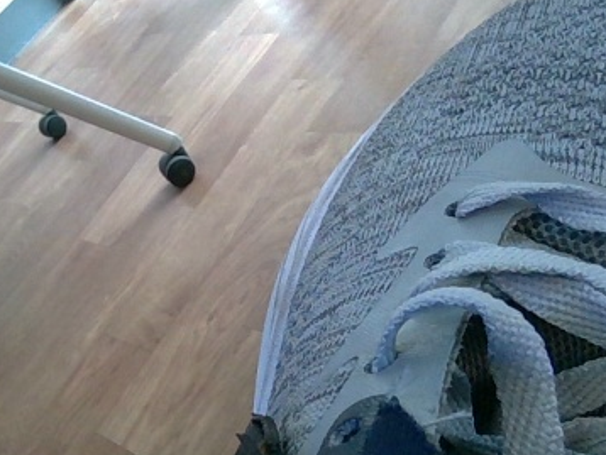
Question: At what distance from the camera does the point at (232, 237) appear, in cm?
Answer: around 95.3 centimeters

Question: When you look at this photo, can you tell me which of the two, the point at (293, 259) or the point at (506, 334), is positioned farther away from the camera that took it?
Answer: the point at (293, 259)

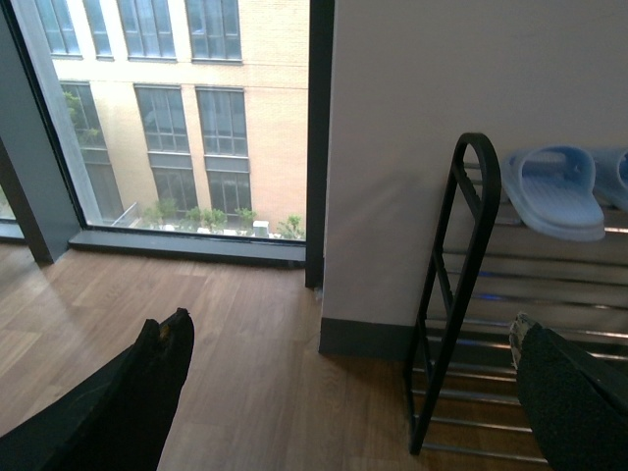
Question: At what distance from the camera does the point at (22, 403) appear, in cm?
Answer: around 77.8 centimeters

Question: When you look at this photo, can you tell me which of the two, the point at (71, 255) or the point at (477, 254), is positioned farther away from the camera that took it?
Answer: the point at (71, 255)

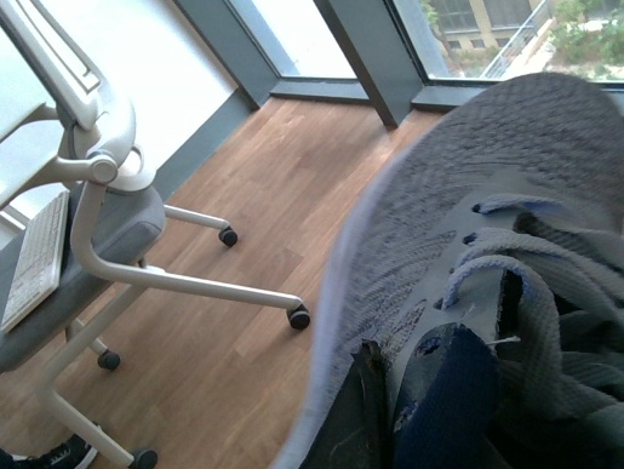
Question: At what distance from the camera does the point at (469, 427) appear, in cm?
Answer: around 6.1 centimeters

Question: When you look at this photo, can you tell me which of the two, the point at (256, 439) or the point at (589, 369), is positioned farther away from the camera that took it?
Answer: the point at (256, 439)

